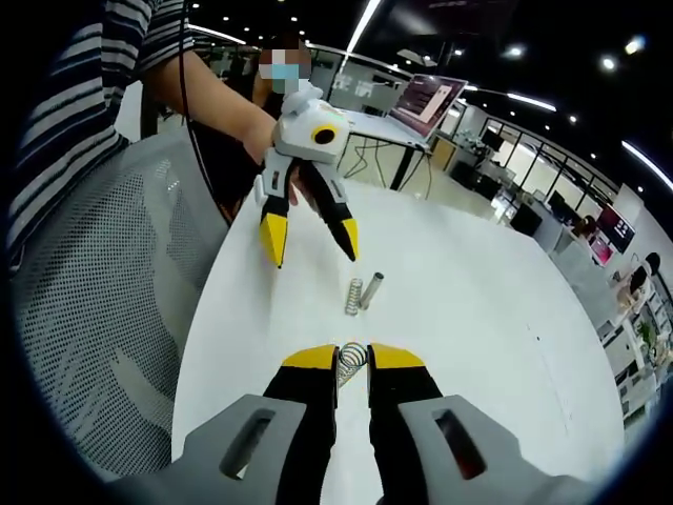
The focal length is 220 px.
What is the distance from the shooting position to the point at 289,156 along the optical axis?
0.23 m

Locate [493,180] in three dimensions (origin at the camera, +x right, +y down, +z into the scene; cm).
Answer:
(344.7, -161.0, 420.5)

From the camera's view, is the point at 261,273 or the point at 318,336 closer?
the point at 318,336

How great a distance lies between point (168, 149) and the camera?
0.593 ft

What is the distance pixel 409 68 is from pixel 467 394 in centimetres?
633.6

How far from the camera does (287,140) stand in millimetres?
206

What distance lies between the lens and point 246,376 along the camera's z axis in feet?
0.56

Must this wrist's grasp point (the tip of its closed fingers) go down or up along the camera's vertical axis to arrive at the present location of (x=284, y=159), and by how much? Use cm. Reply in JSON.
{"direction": "up", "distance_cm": 16.0}

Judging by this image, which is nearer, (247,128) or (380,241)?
(247,128)

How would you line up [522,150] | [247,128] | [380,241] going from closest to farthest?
[247,128] < [380,241] < [522,150]

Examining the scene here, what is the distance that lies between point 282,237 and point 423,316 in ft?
0.73

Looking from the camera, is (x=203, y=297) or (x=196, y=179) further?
(x=196, y=179)

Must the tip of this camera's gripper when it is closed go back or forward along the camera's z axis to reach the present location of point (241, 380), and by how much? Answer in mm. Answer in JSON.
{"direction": "forward", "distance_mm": 41}

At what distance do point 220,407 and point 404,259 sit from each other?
348 millimetres

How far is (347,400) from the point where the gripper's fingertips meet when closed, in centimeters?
10.2

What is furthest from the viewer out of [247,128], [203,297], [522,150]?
[522,150]

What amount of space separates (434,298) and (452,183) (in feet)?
15.62

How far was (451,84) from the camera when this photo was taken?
0.47 m

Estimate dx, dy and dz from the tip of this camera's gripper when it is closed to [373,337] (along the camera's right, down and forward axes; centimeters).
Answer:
(2.9, 4.2, 12.3)

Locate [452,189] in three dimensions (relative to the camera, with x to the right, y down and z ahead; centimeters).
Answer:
(207.3, -115.6, 388.2)

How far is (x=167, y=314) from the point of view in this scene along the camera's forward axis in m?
0.18

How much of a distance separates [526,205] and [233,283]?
5.20m

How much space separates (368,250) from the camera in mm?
372

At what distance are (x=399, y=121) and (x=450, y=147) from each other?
15.227 feet

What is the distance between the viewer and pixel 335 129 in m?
0.21

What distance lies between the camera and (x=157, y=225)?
0.588ft

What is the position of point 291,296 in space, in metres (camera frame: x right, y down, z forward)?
(-0.065, 0.057, 0.262)
